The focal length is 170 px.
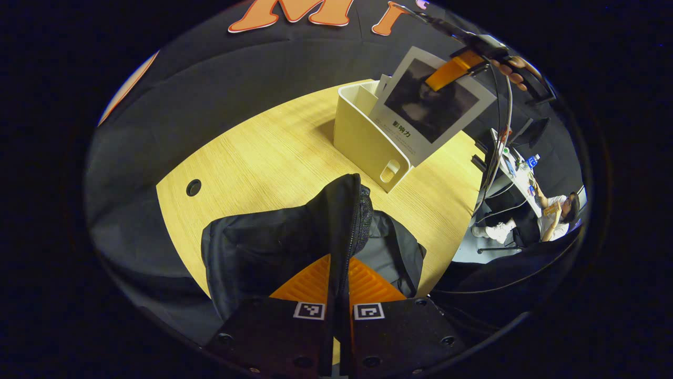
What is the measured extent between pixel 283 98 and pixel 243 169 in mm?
344

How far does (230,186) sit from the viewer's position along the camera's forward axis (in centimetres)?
37.4

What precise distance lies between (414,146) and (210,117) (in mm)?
544

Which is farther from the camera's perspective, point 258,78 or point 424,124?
point 258,78

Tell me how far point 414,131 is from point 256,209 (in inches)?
14.94

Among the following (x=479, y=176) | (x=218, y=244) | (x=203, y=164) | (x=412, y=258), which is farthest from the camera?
(x=479, y=176)

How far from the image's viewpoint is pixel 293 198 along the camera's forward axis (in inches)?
14.81

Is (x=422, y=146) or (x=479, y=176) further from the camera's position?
(x=479, y=176)

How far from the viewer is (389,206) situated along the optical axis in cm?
39.6

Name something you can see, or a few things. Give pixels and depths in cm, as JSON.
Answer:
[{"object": "pale wooden worktop", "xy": [263, 158], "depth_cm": 42.2}, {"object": "black fabric schoolbag", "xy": [273, 247], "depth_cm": 27.1}]

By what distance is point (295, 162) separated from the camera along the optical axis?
42.5 cm

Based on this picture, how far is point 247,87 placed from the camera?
1.152 feet

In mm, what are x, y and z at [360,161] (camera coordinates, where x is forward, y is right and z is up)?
(411, 63, 88)

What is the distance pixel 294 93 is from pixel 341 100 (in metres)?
0.336

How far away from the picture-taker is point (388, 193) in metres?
0.412

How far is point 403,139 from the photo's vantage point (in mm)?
302

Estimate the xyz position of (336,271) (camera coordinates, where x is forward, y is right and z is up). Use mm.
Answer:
(104, 1, -62)

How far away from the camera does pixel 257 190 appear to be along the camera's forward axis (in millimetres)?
377
